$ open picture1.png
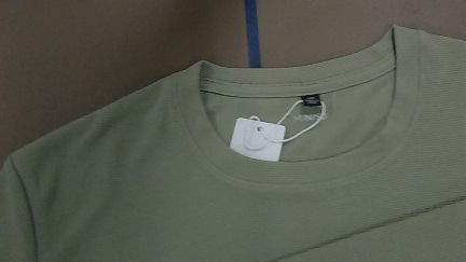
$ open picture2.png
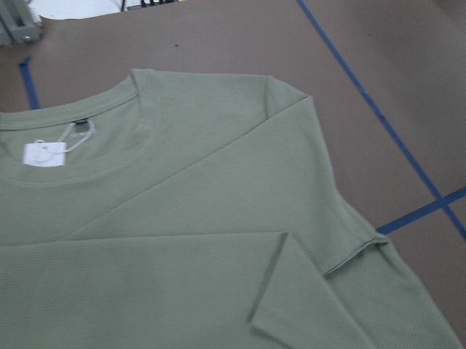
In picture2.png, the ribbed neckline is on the left.
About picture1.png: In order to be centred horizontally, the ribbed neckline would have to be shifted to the left.
